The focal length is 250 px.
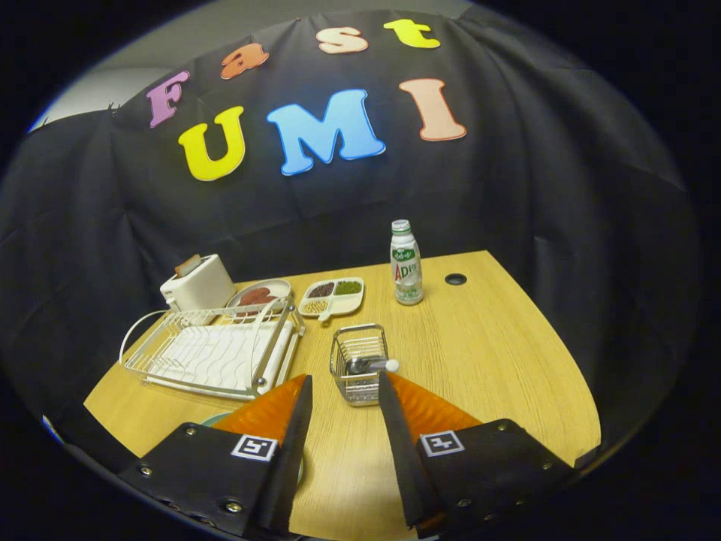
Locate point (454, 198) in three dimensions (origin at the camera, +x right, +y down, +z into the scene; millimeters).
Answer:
(319, -278, 757)

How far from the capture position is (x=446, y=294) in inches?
21.69

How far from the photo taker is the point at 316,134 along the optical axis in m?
0.675

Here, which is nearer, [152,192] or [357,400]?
[357,400]

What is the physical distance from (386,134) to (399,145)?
59mm

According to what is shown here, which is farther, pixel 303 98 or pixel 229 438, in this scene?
pixel 303 98

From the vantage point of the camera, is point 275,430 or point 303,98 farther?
point 303,98

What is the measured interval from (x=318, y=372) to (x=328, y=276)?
0.411m

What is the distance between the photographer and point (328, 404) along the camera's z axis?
313 millimetres

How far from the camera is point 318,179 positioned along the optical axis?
74.8cm

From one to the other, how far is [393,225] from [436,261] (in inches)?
12.38

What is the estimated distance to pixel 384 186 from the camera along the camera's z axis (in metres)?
0.754

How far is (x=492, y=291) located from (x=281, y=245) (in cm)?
70.1

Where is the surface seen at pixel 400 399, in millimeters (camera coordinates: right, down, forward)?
(21, 72, 104)

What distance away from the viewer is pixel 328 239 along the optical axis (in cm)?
84.1

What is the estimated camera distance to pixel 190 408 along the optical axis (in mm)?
307

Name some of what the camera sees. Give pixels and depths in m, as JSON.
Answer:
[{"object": "wooden table", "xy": [497, 339], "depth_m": 0.373}, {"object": "basket", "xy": [360, 364], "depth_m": 0.364}]

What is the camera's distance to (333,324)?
0.521m
